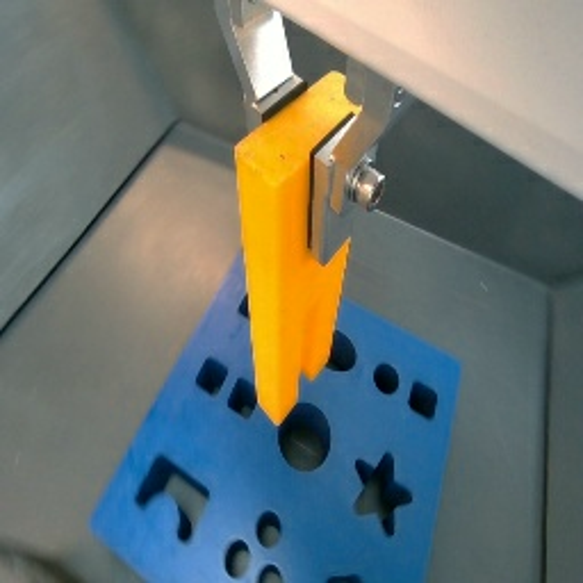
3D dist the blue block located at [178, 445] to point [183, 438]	5 mm
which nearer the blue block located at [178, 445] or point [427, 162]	the blue block located at [178, 445]
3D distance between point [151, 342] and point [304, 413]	176 mm
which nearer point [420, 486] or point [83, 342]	point [420, 486]
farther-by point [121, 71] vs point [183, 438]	204 mm
